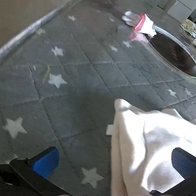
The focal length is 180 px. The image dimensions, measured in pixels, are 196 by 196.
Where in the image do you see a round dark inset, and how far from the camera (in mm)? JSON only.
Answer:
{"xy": [176, 56], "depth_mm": 500}

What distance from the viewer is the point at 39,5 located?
1.785 meters

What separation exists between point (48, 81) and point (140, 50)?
0.837 ft

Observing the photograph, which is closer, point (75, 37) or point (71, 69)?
point (71, 69)

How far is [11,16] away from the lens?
1.452 meters

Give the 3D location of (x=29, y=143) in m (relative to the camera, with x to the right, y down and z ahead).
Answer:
(-0.069, 0.045, 0.163)

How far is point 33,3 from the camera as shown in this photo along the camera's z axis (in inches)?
69.47

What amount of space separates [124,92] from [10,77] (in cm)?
16.8

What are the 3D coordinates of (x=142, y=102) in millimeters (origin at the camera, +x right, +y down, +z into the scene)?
(72, 7, 277)

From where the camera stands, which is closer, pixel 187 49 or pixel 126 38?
pixel 126 38

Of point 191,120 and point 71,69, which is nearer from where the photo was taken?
point 71,69

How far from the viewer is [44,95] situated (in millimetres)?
208

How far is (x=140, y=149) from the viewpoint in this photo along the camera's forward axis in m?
0.185

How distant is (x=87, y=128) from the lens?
0.204m

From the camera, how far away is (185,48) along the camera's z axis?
0.607m

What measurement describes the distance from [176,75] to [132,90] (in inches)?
7.37

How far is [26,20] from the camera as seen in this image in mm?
1505

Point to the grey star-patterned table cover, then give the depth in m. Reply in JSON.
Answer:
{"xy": [72, 82], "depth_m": 0.241}

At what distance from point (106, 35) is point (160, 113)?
228mm

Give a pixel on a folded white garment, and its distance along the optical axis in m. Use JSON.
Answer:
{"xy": [164, 141], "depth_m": 0.206}
